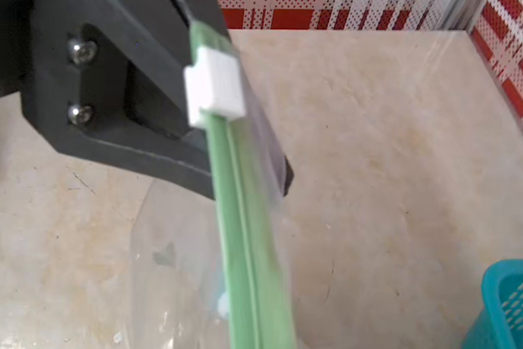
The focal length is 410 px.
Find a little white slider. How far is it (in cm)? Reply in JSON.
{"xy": [213, 84], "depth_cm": 9.1}
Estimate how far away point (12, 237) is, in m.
0.419
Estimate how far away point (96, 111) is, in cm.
12.9
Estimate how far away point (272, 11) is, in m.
0.657
